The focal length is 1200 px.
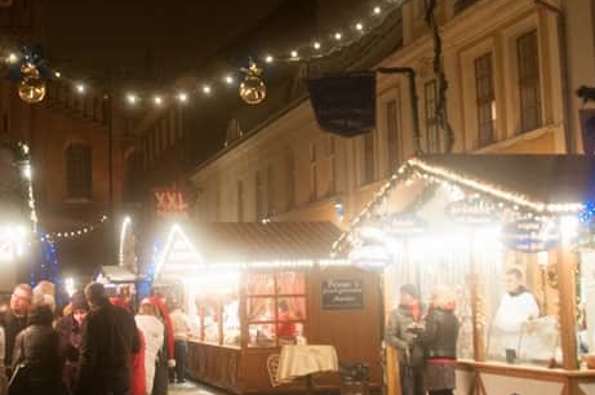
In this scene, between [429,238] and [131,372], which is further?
[429,238]

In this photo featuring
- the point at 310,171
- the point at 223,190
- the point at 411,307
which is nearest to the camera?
the point at 411,307

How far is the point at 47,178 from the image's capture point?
5952cm

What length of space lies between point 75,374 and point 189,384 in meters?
13.3

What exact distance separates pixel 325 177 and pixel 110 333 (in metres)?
21.3

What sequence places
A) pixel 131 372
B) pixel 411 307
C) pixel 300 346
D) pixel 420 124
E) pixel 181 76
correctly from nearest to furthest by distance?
pixel 131 372
pixel 411 307
pixel 300 346
pixel 420 124
pixel 181 76

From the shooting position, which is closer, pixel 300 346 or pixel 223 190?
pixel 300 346

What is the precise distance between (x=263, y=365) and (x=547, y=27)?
800 centimetres

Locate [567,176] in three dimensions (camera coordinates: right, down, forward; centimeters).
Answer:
(297, -25, 1376)

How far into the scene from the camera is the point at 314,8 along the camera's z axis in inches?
1840

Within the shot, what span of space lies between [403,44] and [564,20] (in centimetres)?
659

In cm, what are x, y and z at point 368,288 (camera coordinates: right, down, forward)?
(136, 176, 2389)

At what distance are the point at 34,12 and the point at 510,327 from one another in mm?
51110

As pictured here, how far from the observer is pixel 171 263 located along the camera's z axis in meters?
25.2

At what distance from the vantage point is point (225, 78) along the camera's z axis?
61.9 ft

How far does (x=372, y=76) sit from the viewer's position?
20819 millimetres

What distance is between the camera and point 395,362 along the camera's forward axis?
17.3 metres

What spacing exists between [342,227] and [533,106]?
4801mm

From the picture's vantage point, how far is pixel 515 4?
69.3 ft

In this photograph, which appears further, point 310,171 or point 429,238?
point 310,171

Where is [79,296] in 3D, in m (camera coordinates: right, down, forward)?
(-2.94, 1.34, 16.05)

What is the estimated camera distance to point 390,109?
90.7 ft

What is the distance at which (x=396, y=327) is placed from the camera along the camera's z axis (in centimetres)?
1600
